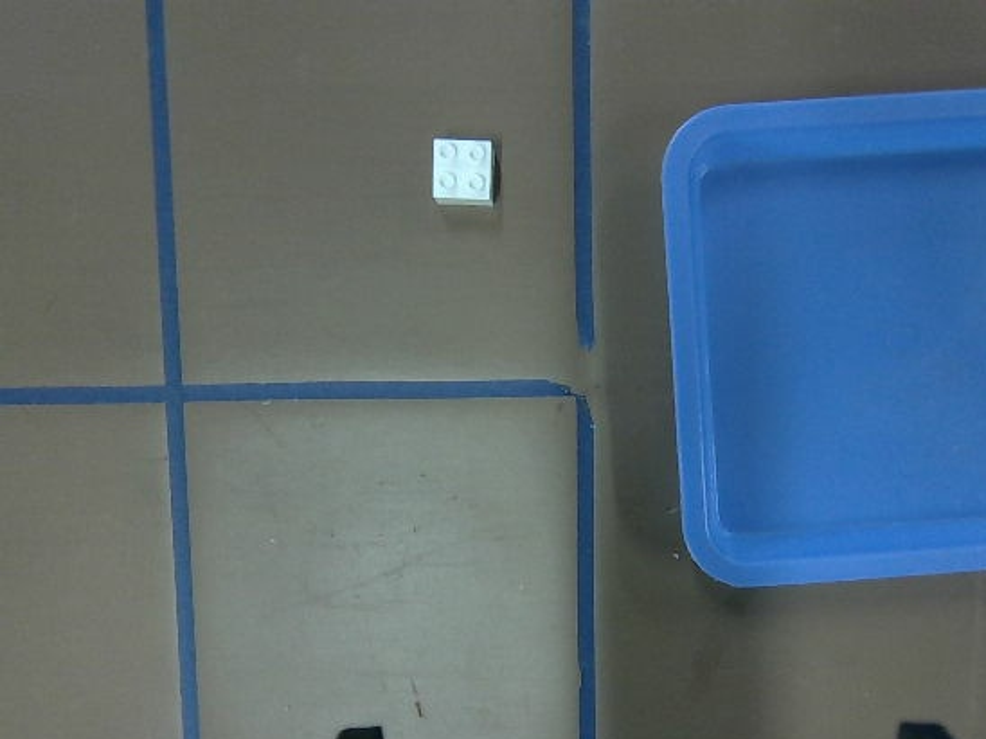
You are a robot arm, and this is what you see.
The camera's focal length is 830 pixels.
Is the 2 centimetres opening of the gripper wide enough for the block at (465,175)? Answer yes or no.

no

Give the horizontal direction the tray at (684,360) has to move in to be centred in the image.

left

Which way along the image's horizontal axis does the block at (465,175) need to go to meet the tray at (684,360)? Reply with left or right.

right

